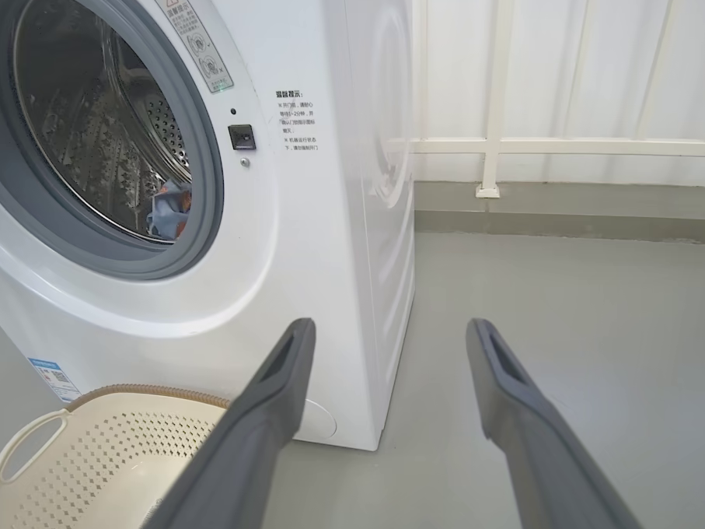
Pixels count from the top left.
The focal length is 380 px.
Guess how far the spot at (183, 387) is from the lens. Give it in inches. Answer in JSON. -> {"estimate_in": 21.3}
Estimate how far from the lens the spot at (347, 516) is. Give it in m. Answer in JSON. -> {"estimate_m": 0.476}
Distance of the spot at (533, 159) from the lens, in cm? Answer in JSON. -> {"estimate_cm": 110.5}
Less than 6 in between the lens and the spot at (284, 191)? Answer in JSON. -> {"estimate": false}
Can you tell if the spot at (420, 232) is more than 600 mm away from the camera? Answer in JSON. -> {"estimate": true}
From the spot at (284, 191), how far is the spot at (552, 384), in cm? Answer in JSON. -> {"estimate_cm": 54.3}
